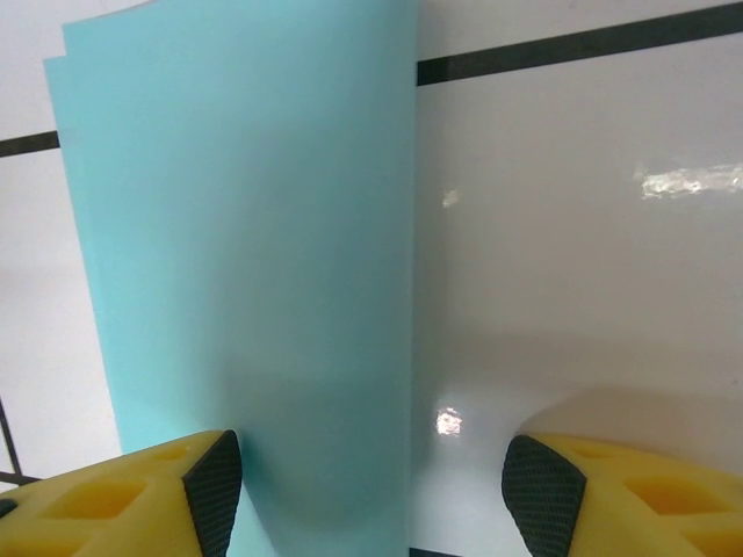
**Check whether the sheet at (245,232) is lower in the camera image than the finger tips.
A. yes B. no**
B

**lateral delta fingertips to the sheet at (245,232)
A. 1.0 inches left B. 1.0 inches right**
A

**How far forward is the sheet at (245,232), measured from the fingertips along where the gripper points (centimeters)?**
1.3 centimeters.

